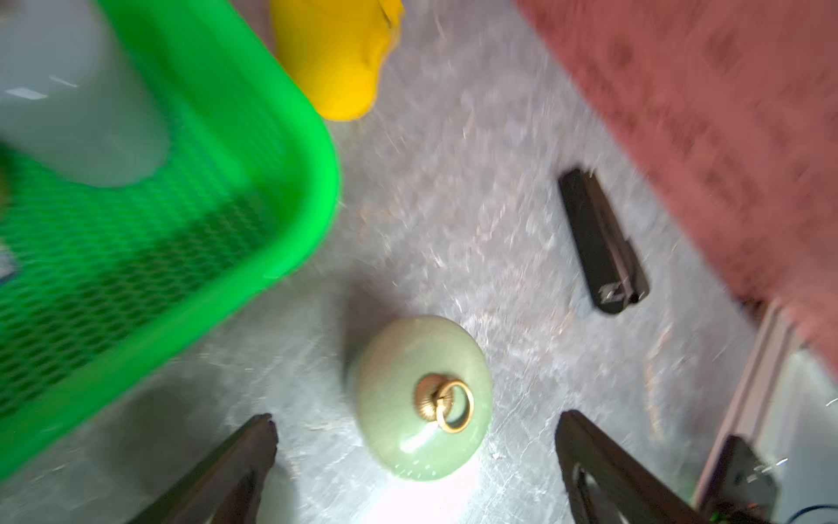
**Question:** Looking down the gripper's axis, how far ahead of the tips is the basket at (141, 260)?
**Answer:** It's 0.120 m.

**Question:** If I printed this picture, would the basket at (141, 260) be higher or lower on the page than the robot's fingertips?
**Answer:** The basket at (141, 260) is higher in the picture.

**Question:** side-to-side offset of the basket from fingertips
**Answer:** Estimate: 0.190 m left.

